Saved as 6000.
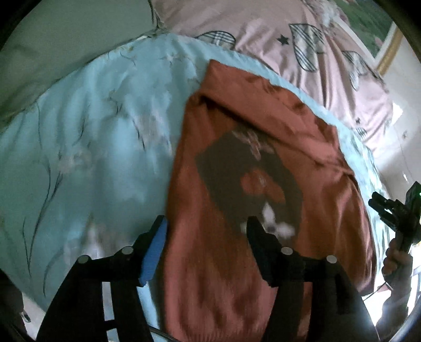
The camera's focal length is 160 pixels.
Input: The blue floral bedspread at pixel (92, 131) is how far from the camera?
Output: Roughly 15.0 centimeters.
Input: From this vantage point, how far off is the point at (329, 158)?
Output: Roughly 32.7 centimeters.
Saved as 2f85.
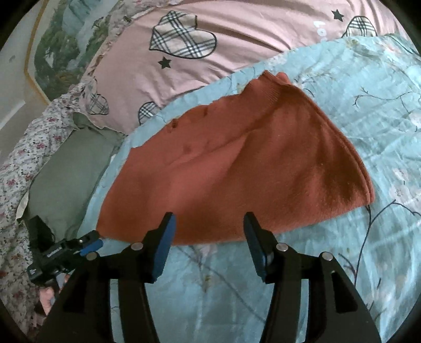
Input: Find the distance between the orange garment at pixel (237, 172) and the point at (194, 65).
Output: Roughly 39.1 centimeters.
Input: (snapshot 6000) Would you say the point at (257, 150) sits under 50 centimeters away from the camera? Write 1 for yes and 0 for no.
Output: 1
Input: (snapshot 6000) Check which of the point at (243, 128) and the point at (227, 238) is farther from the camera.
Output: The point at (243, 128).
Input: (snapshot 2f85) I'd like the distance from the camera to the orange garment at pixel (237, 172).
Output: Roughly 19.9 centimeters.
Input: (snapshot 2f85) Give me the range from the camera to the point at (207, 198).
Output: Roughly 20.6 centimeters.
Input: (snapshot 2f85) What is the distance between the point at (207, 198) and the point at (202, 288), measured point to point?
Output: Roughly 11.0 centimeters.
